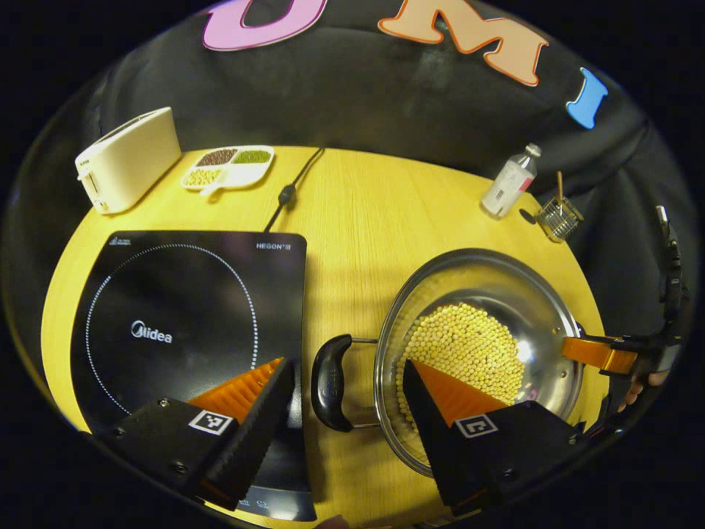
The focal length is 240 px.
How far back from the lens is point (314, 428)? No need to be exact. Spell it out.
One hundred fifty-two millimetres

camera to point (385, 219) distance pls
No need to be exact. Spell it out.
Three hundred twenty-five millimetres

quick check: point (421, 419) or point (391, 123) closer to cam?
Point (421, 419)

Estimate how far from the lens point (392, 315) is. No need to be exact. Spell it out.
One hundred sixty-six millimetres

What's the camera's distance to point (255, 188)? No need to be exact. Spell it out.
Three hundred twenty-seven millimetres

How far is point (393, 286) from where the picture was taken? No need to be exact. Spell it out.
Two hundred fifty-eight millimetres

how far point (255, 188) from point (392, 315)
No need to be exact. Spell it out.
Two hundred ninety-nine millimetres

